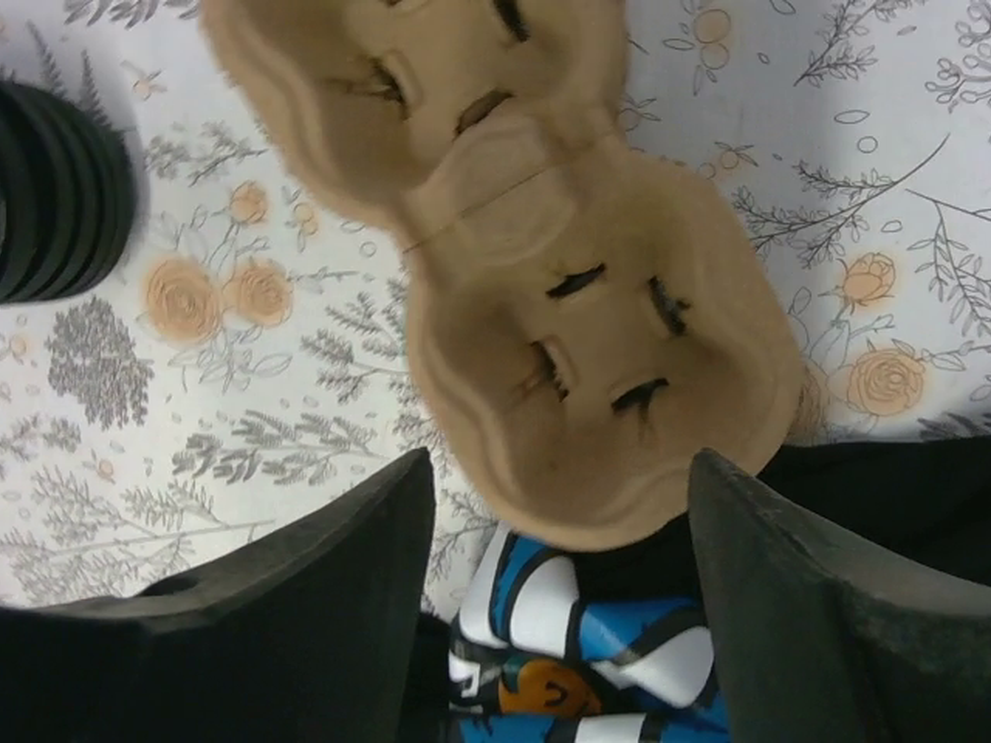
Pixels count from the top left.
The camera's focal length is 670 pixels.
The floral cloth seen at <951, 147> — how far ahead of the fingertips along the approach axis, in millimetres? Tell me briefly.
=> Around 129 millimetres to go.
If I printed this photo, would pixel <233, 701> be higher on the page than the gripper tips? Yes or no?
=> No.
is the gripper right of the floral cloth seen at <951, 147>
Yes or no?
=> No.
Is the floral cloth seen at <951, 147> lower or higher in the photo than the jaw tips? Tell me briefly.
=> In the photo, the floral cloth seen at <951, 147> appears higher than the jaw tips.
